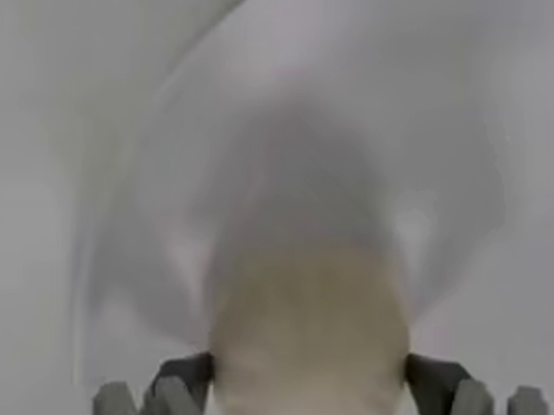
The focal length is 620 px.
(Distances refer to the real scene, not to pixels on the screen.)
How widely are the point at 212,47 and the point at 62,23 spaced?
0.220 feet

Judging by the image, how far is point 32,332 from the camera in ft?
0.787

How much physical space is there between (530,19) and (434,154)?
0.211 ft

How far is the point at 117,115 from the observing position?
0.247m

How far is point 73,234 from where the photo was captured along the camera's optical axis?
0.798 ft

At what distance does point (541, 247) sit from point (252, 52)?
14.1cm

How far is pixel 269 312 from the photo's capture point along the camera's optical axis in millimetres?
237

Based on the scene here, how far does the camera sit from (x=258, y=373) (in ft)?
0.760

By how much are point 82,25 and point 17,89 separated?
3.6 cm

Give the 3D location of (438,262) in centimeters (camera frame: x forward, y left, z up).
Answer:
(24.7, -6.5, -2.2)

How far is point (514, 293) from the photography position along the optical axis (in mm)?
250

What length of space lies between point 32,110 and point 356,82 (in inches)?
5.05

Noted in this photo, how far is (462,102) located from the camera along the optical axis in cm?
24.7

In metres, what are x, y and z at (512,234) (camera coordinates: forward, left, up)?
(0.251, -0.097, -0.011)

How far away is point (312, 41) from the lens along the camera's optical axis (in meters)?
0.235

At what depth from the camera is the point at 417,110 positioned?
0.804ft

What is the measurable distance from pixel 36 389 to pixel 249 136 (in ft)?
0.425

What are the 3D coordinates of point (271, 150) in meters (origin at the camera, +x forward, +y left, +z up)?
(0.238, 0.002, 0.022)
